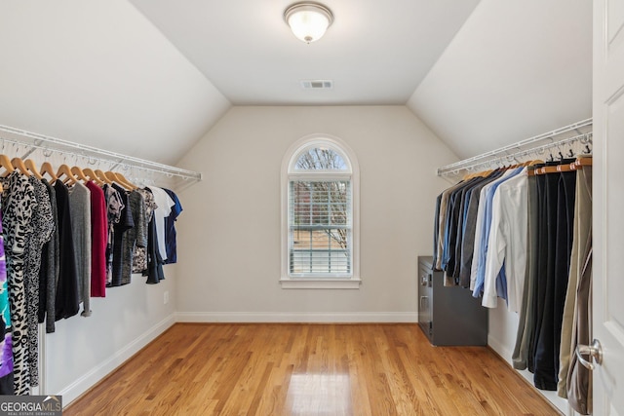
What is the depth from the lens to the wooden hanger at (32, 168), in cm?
189.6
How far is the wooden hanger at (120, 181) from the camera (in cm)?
256.2
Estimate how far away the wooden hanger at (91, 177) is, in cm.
232.5
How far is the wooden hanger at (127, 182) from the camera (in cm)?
260.4
